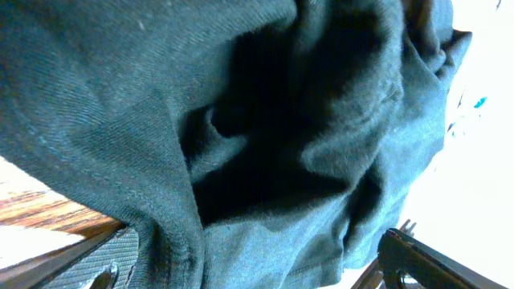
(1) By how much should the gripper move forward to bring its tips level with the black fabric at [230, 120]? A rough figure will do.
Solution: The black fabric at [230, 120]: 0.02 metres.
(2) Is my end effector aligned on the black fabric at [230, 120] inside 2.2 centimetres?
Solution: no
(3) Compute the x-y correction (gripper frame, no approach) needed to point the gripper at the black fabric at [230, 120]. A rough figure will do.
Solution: It's 0.01 metres left and 0.04 metres up.
